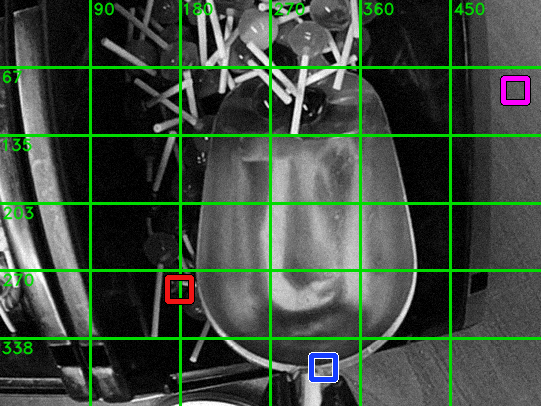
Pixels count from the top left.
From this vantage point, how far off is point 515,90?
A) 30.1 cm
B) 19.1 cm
B
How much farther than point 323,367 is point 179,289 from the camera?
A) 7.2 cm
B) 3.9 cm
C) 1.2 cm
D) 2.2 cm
A
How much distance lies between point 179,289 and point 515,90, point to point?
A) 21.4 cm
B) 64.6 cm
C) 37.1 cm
A
